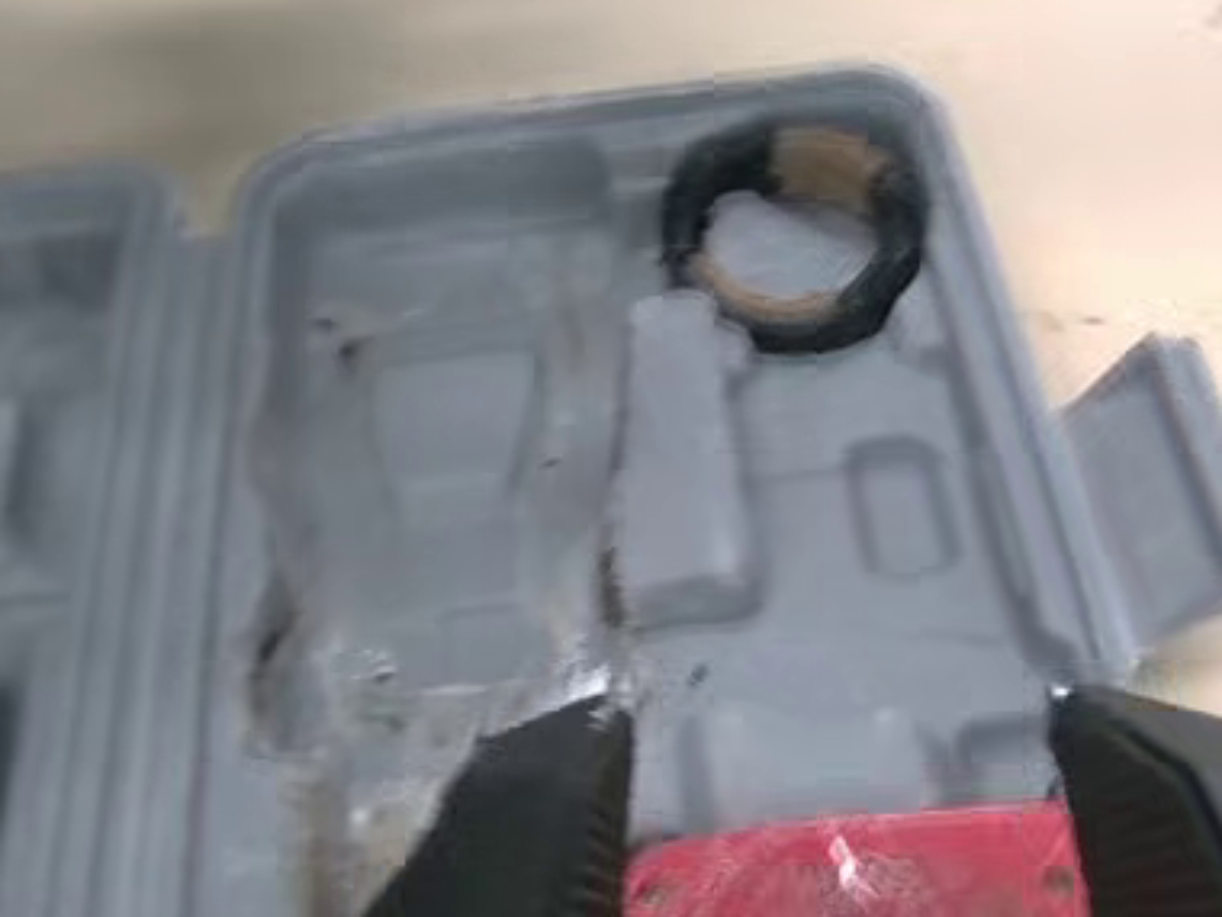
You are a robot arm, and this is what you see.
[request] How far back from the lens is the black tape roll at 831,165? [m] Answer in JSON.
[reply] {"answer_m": 0.22}
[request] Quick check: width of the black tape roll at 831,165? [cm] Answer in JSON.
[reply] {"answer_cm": 5}
